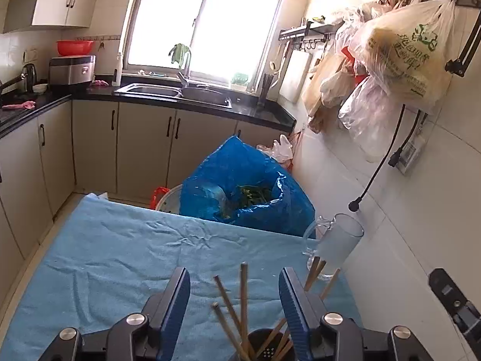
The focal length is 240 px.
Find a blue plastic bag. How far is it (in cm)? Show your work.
Position in the image: (212, 192)
Endpoints: (193, 172), (305, 194)
Span in the image = sqrt((305 - 193)^2 + (194 - 172)^2) = 114 px
True span: about 39.3 cm
Depth = focal length * true span / span in the image = 240 * 39.3 / 114 = 82.7 cm
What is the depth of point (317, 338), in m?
0.069
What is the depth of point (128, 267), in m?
0.426
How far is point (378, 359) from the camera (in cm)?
5.7
